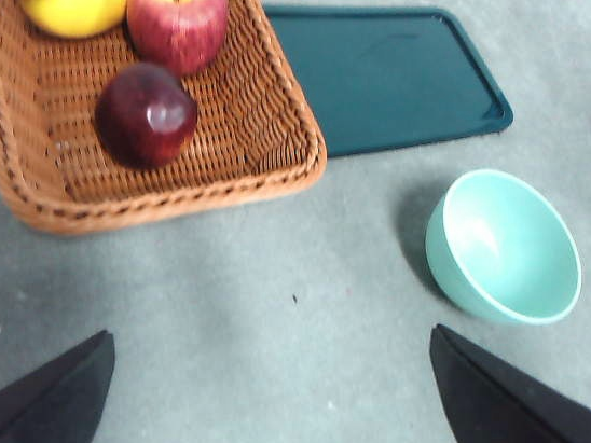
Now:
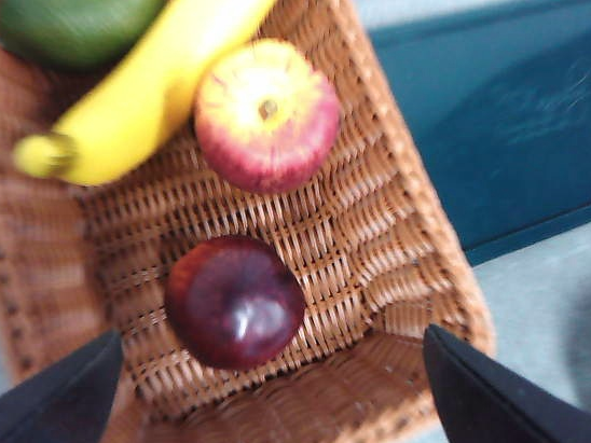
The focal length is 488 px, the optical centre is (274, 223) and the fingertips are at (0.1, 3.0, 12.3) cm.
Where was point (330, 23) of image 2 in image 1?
out of view
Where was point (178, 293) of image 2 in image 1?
[107, 91]
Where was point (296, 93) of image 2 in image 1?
out of view
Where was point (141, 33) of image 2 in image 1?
out of view
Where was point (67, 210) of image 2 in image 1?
[27, 58]
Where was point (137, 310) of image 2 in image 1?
[72, 137]
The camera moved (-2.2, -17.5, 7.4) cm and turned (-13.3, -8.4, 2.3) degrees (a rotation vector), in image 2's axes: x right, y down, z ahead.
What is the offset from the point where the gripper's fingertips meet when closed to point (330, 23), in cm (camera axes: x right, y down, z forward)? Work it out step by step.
Same point in image 1: out of view, so can't triangulate
Depth by eye ≈ 25.4 cm
Right of the camera = (x − centre x) × depth ÷ focal length = (330 − 274) × 25.4 ÷ 488 = 2.9 cm
Down from the camera = (y − centre y) × depth ÷ focal length = (23 − 223) × 25.4 ÷ 488 = -10.4 cm
From the fingertips = (right, down, depth) − fingertips = (2.9, -10.4, 25.4) − (0.1, 3.0, 12.3) = (2.8, -13.4, 13.1) cm
Is that point where the fingertips would close? no
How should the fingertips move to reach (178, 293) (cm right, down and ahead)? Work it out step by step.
Same point in image 1: (107, 91)
Lens distortion: small
With the camera's turn undone = (107, 91) rotated by (13.3, 8.4, -2.3) degrees = (165, -27)
Disparity in y = -27 − 293 = -320 px
Pixels from centre = -27 − 223 = -250 px
Depth = (focal length × move down − pixels from centre × move ahead) ÷ disparity = (488 × (-17.5) − (-250) × 7.4) ÷ (-320) = (-8540 − (-1850)) ÷ (-320) = -6690 ÷ (-320) = 20.9 cm
Right of the camera = (x − centre x) × depth ÷ focal length = (178 − 274) × 20.9 ÷ 488 = -4.1 cm
Down from the camera = (y − centre y) × depth ÷ focal length = (293 − 223) × 20.9 ÷ 488 = 3.0 cm
From the fingertips = (right, down, depth) − fingertips = (-4.1, 3.0, 20.9) − (0.1, 3.0, 12.3) = (-4.2, 0.0, 8.6) cm
Is that point where the fingertips would close? no
